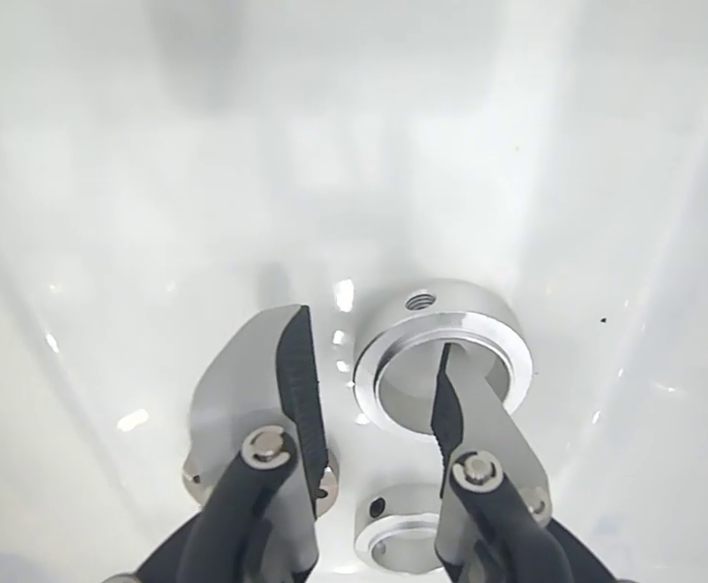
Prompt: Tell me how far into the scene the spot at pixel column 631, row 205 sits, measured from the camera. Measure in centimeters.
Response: Roughly 11.1cm.

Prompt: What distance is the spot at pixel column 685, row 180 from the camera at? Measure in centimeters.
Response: Roughly 10.7cm.

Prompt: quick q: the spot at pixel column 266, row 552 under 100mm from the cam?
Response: Yes.

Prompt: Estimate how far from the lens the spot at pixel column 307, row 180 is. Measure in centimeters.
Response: Roughly 11.2cm.

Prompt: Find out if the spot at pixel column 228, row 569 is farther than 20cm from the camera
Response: No.

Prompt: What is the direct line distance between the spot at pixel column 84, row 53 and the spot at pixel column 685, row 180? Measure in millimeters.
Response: Roughly 135mm.

